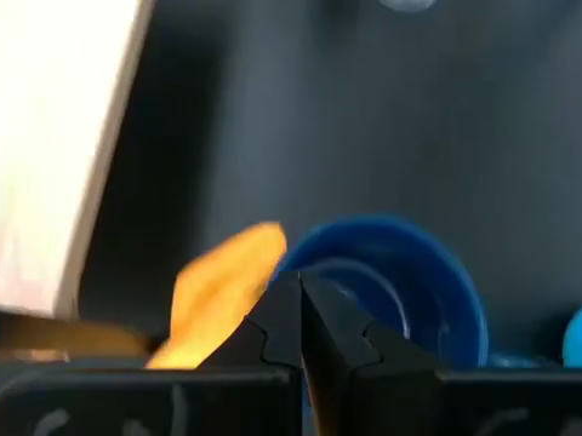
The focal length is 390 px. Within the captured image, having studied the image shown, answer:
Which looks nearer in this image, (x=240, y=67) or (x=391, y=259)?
(x=391, y=259)

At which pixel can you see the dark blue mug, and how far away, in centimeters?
[393,285], 24.2 centimeters

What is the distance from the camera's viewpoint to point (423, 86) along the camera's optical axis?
13.25 inches

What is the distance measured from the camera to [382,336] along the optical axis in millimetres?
69

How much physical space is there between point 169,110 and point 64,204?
19.5cm

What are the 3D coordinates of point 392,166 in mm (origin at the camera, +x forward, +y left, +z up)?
(309, -77, 40)

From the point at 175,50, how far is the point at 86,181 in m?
0.233

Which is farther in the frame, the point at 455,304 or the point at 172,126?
the point at 172,126

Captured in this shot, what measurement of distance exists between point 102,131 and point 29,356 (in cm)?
18.4

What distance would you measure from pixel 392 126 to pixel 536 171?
11.7 cm

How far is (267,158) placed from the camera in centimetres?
30.0

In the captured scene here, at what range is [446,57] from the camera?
34.9 centimetres

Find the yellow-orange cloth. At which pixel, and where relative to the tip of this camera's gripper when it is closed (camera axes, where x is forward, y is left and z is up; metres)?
(217,291), offset (0.131, 0.048, -0.025)

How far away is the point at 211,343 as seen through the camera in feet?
0.736

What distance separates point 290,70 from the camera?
32.9 cm

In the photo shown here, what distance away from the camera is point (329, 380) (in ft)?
0.243

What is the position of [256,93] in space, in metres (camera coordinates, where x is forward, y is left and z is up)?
(0.319, 0.029, 0.101)

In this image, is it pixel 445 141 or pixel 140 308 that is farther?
pixel 445 141

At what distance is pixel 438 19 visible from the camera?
14.26 inches
